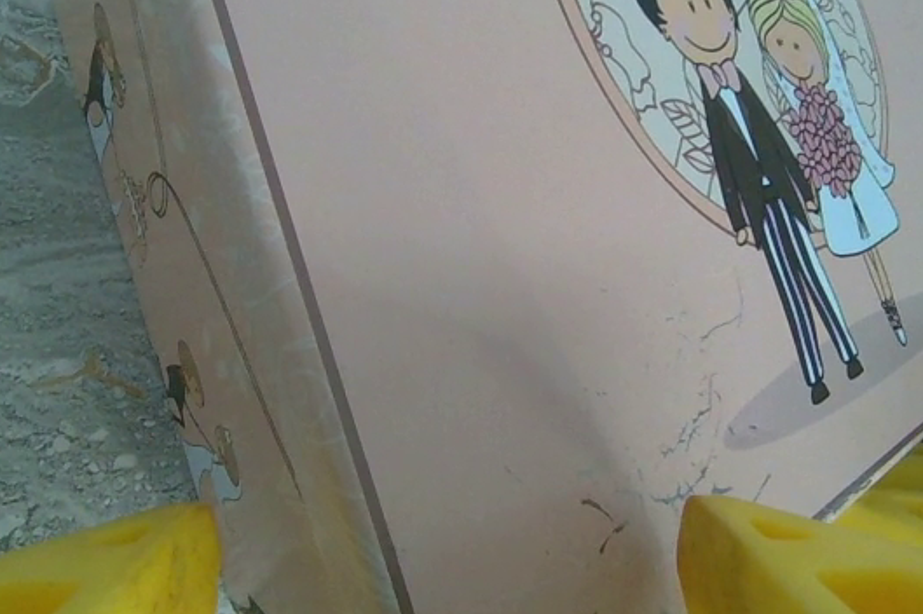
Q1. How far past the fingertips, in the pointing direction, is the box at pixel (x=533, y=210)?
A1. 2.5 centimeters in the pointing direction.

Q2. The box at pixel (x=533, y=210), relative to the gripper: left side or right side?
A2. Right.

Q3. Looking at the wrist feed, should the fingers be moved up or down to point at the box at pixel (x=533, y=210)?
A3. It has to go up to point at the box at pixel (x=533, y=210).

